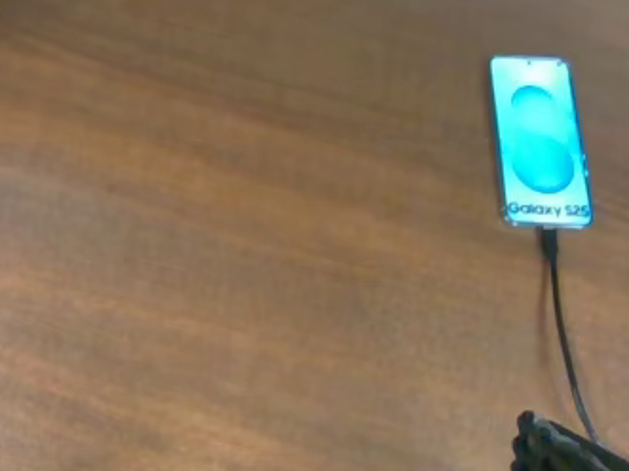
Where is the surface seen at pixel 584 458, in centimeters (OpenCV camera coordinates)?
(3.5, 2.9, 8.4)

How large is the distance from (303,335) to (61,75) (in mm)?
264

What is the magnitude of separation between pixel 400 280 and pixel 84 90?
27.3 cm

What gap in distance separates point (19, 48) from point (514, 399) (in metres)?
0.443

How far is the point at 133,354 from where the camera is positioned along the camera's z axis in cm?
39.9

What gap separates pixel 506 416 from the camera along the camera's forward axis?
441mm

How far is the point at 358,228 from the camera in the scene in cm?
46.0

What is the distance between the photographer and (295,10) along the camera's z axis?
0.508 m

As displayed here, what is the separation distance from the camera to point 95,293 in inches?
15.94

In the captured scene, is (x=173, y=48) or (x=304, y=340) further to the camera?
(x=173, y=48)

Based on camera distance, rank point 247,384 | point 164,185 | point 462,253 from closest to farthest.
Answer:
point 247,384, point 164,185, point 462,253

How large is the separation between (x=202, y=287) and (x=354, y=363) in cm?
11.7

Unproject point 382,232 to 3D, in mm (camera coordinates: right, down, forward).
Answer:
(49, -2, 463)

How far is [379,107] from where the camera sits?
49.6cm

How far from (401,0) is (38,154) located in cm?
32.4

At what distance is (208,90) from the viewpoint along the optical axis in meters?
0.469

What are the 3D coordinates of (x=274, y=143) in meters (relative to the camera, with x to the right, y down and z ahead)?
(-0.031, -0.070, 0.467)

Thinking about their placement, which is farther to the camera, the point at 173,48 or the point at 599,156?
the point at 599,156

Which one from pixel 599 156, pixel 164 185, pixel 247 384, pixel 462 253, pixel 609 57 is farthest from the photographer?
pixel 609 57

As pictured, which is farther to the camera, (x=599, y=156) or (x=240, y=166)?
(x=599, y=156)

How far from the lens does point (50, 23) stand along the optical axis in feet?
1.504

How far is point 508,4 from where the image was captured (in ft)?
1.821

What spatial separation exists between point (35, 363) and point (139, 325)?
2.80 inches
